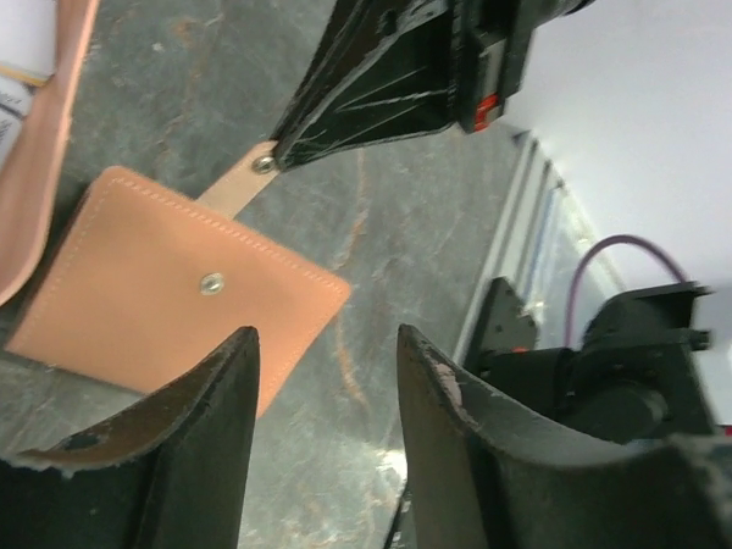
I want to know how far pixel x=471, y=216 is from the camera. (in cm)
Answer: Around 44.6 cm.
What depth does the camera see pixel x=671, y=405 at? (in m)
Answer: I'd estimate 0.284 m.
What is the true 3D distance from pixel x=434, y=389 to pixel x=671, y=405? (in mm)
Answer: It comes to 241 mm.
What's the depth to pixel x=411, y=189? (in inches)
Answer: Estimated at 15.3 in.
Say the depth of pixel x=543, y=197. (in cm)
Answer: Close to 56.4 cm.
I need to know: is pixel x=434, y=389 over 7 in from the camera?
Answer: Nope
